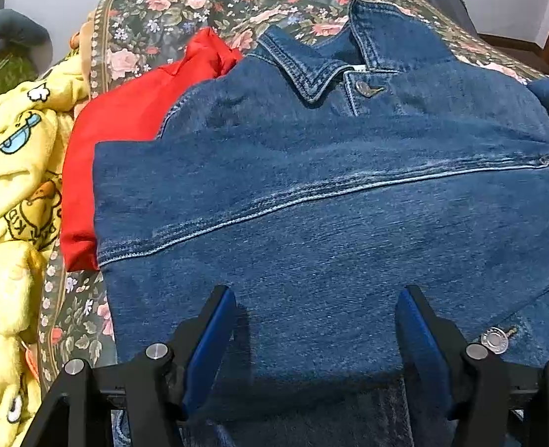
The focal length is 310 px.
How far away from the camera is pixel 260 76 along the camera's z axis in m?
0.219

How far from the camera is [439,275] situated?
0.132m

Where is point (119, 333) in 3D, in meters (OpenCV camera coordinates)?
(-0.097, 0.067, 0.161)

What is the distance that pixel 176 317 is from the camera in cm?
15.0

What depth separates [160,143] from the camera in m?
0.214

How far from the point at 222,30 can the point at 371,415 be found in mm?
558

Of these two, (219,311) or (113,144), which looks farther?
(113,144)

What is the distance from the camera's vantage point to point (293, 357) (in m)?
0.126

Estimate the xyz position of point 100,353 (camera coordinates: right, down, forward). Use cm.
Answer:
(-13.8, 9.9, 19.2)

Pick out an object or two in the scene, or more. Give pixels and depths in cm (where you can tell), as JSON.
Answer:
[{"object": "blue denim jacket", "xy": [366, 202], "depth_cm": 15.7}, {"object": "crumpled yellow printed blanket", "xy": [5, 212]}, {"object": "red garment", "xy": [119, 127], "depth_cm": 30.0}]

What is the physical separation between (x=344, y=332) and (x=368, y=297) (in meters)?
0.019

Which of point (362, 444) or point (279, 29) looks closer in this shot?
point (362, 444)

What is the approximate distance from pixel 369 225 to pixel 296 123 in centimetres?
10.0

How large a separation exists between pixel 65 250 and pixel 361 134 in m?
0.264

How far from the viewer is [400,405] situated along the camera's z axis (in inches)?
4.26

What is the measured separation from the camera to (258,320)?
0.136m

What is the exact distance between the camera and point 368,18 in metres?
0.213

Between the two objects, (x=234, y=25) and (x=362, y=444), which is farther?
(x=234, y=25)
